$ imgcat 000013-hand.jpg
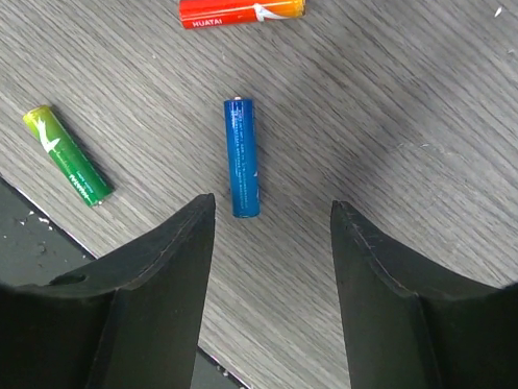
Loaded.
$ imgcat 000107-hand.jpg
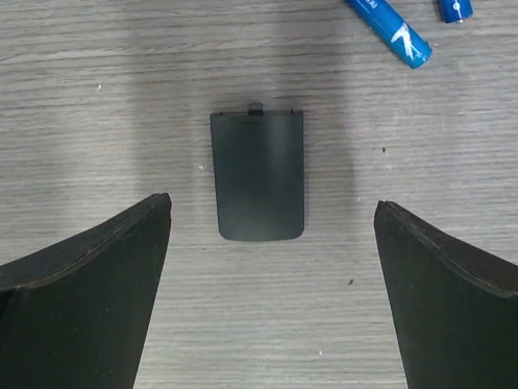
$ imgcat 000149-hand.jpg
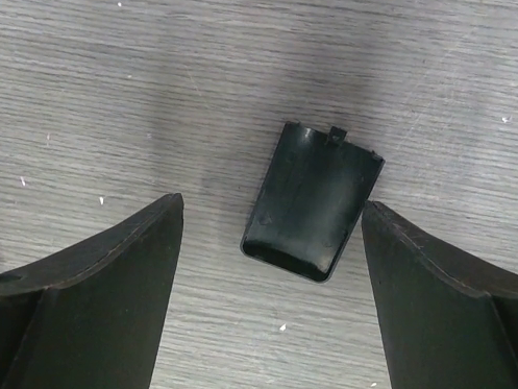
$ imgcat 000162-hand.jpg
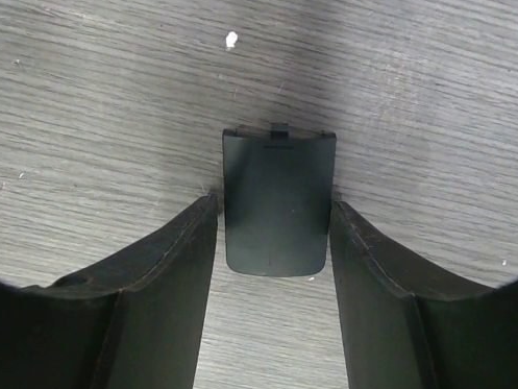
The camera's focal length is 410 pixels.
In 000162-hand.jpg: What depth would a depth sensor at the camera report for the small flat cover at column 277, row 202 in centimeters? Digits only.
14.2
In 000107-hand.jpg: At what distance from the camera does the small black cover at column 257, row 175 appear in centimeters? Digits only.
17.1
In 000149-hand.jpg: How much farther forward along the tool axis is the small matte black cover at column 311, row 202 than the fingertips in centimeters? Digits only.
0.6
